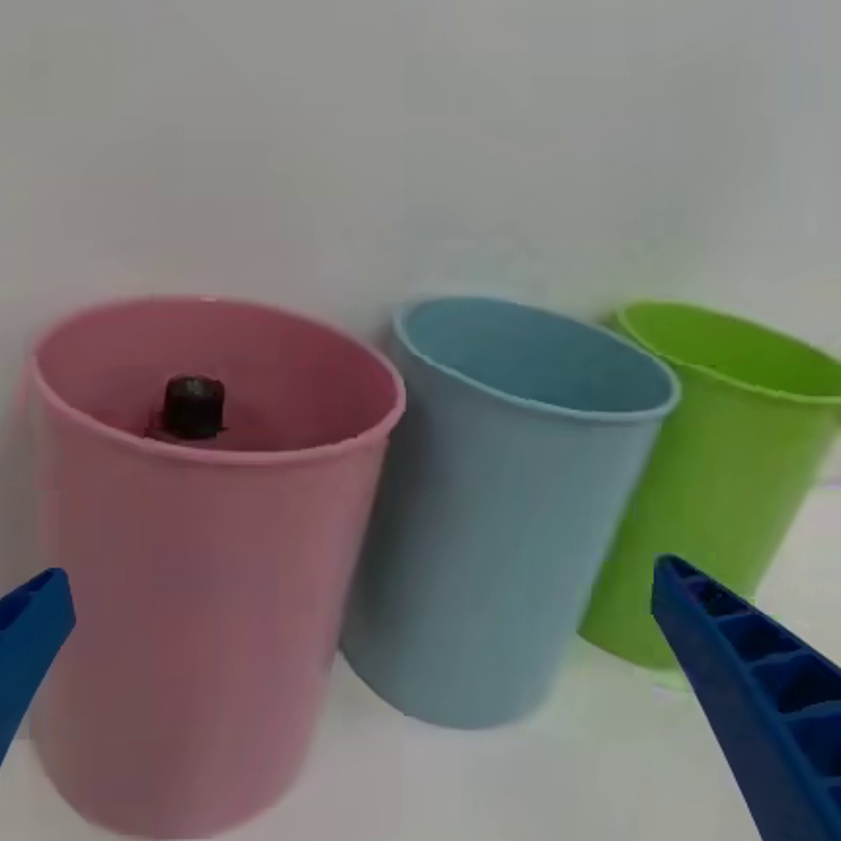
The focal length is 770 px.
The camera depth at the pink bin is 12.0 inches.
The true length of the pink bin, not its pixel size, is 10.5 inches.
Side to side, the width of the pink bin is about 5.6 inches.
